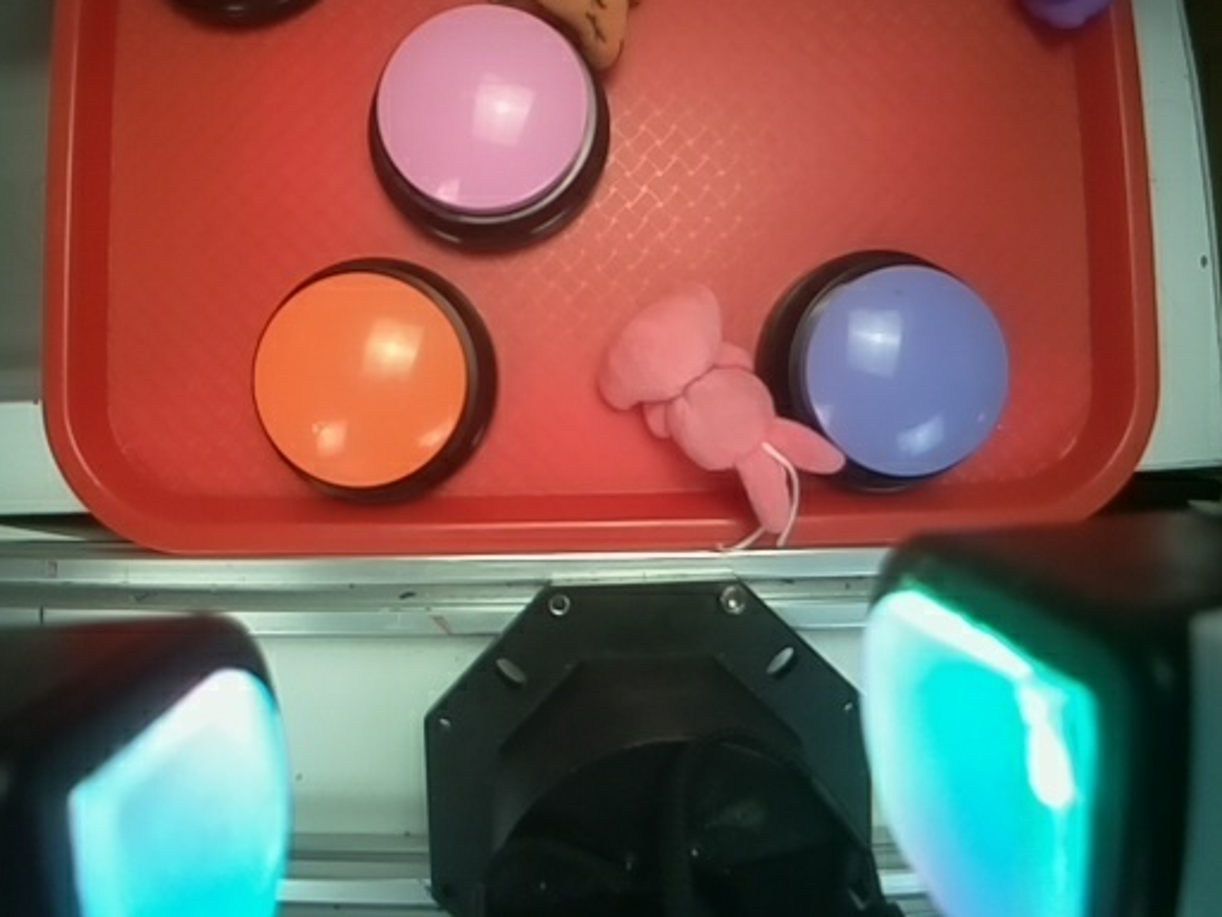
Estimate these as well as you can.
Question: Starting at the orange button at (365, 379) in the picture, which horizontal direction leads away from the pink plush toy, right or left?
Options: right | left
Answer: left

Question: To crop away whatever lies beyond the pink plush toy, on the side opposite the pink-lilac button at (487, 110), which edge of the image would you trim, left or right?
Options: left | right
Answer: right

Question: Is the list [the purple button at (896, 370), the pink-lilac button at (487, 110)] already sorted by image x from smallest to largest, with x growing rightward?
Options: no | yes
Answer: no

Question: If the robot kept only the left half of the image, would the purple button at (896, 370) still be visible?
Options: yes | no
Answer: no

